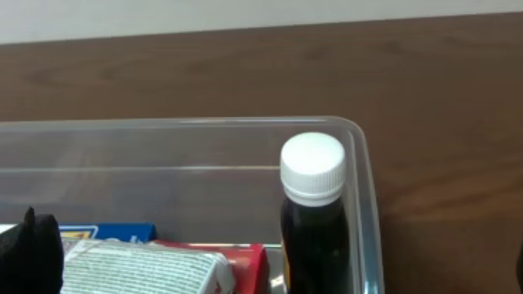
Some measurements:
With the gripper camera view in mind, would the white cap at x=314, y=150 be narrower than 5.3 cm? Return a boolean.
True
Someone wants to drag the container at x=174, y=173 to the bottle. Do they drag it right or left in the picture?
right
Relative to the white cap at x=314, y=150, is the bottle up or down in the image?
down
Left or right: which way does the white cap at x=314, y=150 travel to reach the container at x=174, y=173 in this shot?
left
